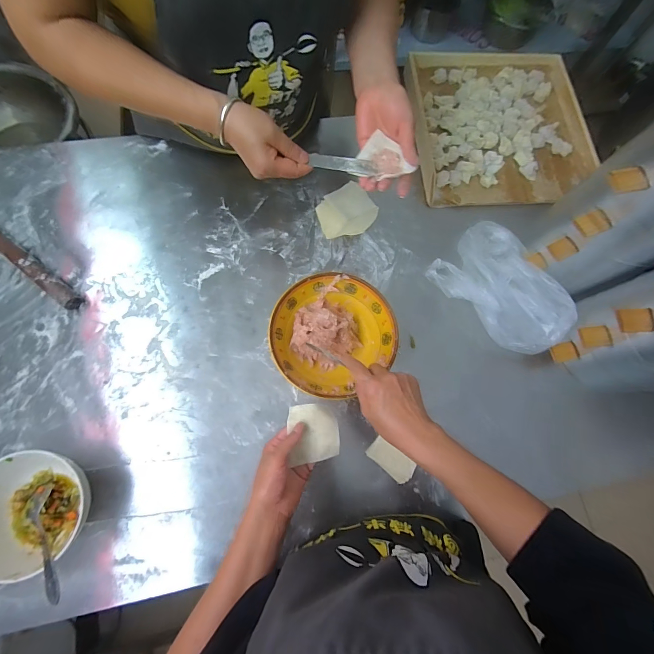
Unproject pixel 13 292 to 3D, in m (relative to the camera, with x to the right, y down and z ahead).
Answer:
(-0.553, -0.061, 0.581)

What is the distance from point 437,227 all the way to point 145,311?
0.578 m

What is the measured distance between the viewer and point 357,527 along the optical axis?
0.440 m

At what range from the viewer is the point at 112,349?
1.829 ft

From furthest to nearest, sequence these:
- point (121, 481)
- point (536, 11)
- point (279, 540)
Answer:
point (536, 11), point (121, 481), point (279, 540)

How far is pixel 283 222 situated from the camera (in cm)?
63.9

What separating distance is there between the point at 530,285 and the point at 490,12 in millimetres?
1414

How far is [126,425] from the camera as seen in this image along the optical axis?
1.727 ft

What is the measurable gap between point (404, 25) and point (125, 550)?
74.63 inches

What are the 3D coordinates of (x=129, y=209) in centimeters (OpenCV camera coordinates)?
(-38.3, -22.8, 63.9)

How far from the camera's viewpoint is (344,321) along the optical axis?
53.4cm

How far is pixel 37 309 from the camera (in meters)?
0.574

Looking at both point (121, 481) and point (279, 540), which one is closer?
point (279, 540)

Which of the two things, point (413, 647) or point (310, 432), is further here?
point (310, 432)

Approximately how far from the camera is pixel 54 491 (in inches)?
18.61

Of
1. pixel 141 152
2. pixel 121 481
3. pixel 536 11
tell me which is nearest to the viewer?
pixel 121 481

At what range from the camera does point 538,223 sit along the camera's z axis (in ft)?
2.031

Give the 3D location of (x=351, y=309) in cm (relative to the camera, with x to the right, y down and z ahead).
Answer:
(4.2, -3.1, 57.6)

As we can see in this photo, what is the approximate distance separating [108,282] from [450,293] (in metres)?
0.614

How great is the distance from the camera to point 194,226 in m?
0.626

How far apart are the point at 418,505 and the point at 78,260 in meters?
0.727

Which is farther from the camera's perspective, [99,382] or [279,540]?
[99,382]

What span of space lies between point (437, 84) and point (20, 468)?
1.044m
